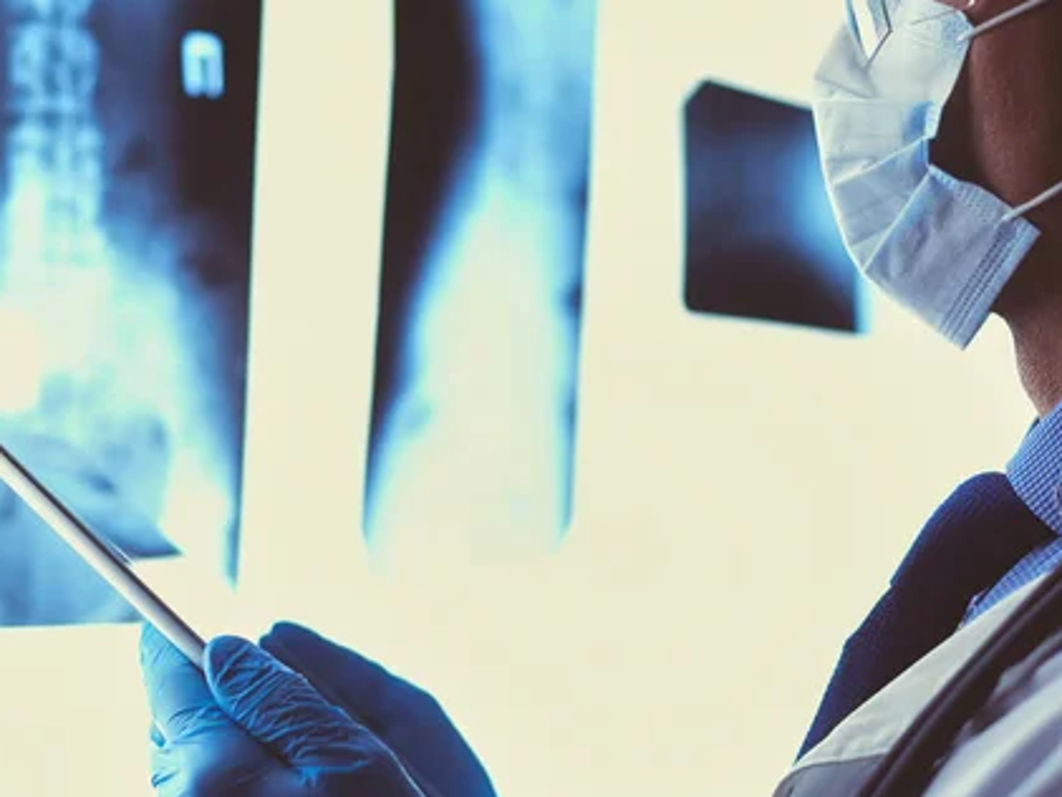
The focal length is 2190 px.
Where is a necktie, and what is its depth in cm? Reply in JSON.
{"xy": [932, 591], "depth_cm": 87.7}
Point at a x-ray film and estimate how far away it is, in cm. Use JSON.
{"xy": [760, 215], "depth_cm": 114.7}
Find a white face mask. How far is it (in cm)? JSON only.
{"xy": [901, 180], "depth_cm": 89.4}
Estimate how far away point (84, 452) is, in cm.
88.3
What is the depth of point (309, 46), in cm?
94.4
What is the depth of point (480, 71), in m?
1.013
